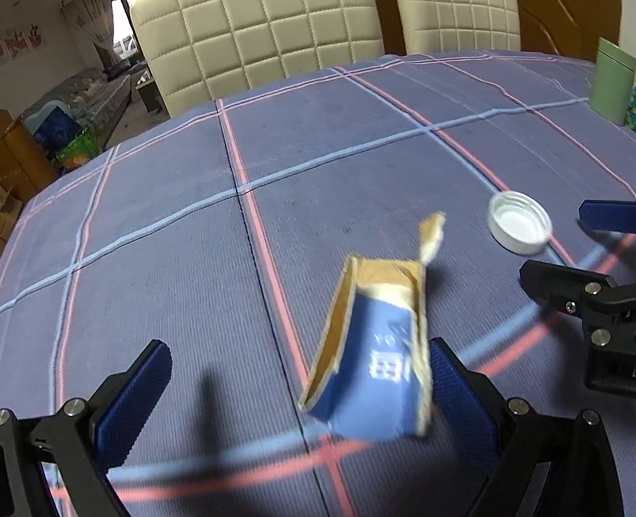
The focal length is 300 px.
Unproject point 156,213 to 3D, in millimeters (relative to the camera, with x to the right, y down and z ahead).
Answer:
(-120, -34, 204)

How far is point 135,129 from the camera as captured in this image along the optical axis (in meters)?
2.53

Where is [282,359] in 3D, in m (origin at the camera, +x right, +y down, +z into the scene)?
(-0.015, 0.044, 0.126)

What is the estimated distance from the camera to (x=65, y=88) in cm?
267.7

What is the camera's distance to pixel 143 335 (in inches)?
5.54

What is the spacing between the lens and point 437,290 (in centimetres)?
13.7

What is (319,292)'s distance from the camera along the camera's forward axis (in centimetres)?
14.5

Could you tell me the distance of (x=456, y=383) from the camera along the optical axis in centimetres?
8.4

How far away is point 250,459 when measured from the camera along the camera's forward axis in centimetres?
10.0

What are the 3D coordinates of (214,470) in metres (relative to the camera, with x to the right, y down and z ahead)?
(-0.041, 0.087, 0.097)

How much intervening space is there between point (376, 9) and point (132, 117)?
3.53m

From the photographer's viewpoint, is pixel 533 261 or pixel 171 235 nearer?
pixel 533 261

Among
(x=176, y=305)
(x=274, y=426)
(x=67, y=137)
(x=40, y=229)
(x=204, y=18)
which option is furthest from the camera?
(x=67, y=137)

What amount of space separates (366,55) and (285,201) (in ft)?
1.42

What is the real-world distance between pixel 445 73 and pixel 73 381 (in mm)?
473

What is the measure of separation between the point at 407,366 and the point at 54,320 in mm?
229

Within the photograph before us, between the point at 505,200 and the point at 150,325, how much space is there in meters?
0.21

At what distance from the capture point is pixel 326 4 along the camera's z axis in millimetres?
373

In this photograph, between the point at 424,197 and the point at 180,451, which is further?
the point at 424,197

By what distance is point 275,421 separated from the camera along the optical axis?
109mm

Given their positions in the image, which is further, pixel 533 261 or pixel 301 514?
pixel 533 261

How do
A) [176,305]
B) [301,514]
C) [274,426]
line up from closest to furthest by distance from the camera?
[301,514] → [274,426] → [176,305]

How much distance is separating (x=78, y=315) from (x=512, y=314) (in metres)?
0.26
